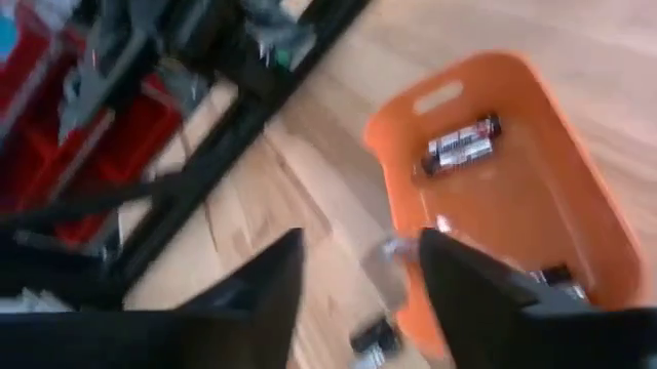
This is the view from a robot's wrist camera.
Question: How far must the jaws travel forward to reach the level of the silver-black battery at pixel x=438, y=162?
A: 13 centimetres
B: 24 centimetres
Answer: A

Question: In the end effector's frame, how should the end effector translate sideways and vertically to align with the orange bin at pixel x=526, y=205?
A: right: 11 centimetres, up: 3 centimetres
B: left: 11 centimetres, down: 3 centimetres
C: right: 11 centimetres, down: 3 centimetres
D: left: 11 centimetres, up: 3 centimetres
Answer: C

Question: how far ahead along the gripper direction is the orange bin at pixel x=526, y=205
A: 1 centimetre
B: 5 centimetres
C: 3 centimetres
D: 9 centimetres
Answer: D

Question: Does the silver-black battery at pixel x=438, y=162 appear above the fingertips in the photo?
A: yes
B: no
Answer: A

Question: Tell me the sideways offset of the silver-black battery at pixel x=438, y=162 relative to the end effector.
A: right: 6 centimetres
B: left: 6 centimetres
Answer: A

